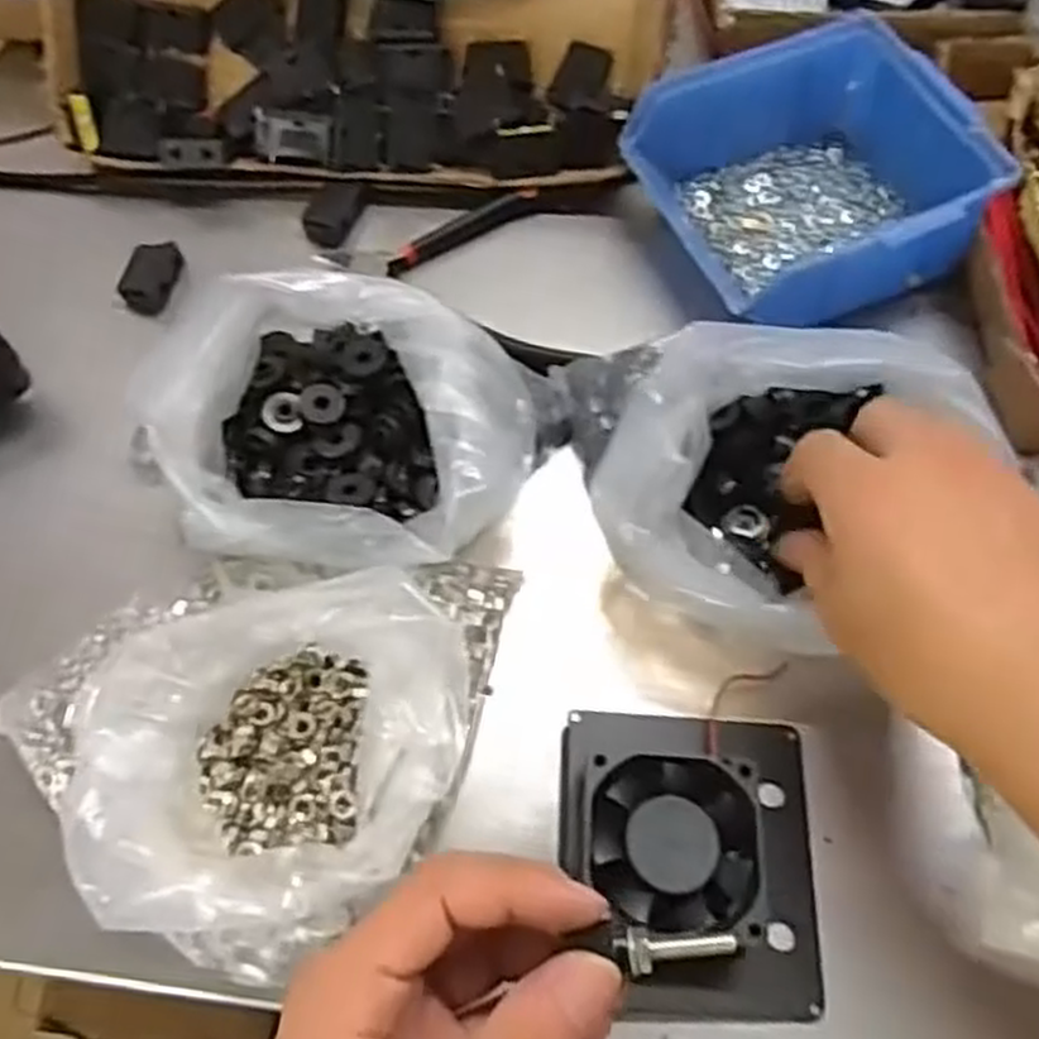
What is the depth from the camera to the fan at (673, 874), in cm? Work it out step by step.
Edges: (690, 718), (690, 1023)
Actual size parallel to the image plane ~ 10.5 cm
Size in the image = 1023 - 718 = 305 px
Focal length ~ 980 px
Distance = focal length * actual size / size in the image = 980 * 10.5 / 305 = 33.7 cm
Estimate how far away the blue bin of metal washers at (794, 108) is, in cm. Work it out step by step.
Edges: (691, 264), (957, 87)
Actual size parallel to the image plane ~ 14.9 cm
Size in the image = sqrt((957 - 691)**2 + (264 - 87)**2) = 320 px
Distance = focal length * actual size / size in the image = 980 * 14.9 / 320 = 45.6 cm
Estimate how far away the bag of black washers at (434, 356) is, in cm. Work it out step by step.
Edges: (133, 413), (552, 413)
Actual size parallel to the image plane ~ 17.2 cm
Size in the image = 552 - 133 = 419 px
Distance = focal length * actual size / size in the image = 980 * 17.2 / 419 = 40.2 cm
